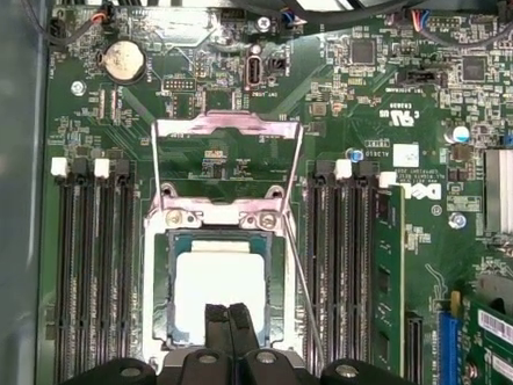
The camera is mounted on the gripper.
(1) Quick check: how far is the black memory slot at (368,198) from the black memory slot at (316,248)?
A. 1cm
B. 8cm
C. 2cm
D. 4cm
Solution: D.
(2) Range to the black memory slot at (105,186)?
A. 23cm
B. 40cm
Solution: A.
